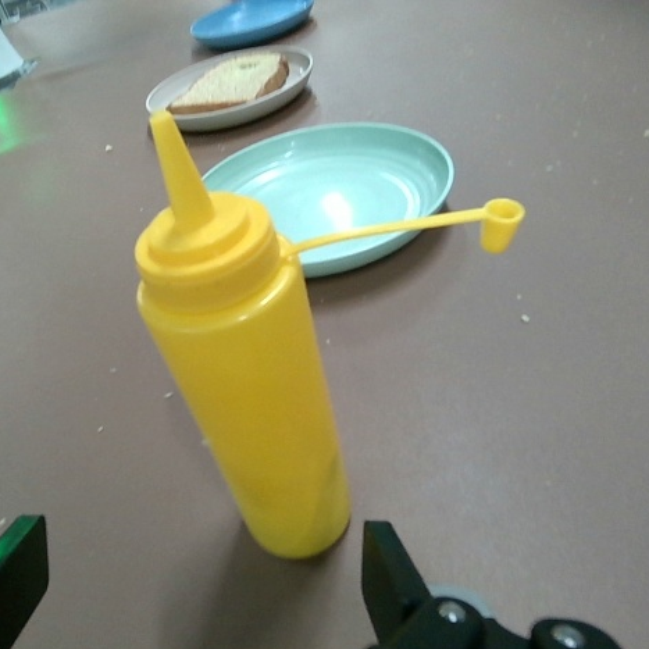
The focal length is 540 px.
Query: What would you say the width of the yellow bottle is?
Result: Approx. 4.3 cm
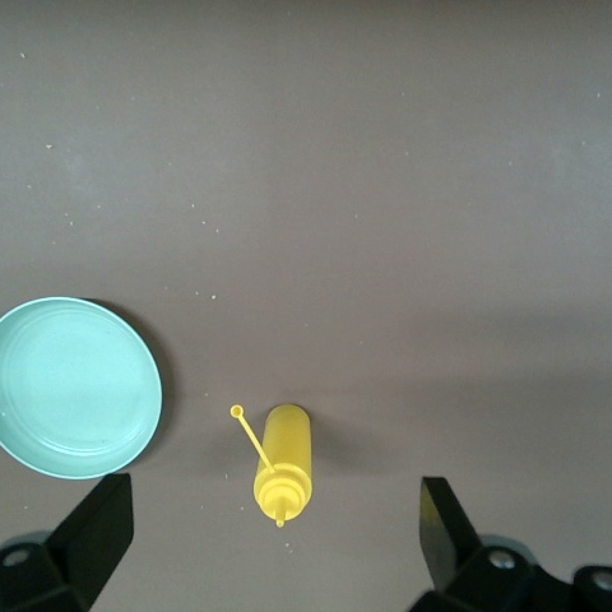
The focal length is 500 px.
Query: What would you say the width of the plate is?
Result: Approx. 19.9 cm
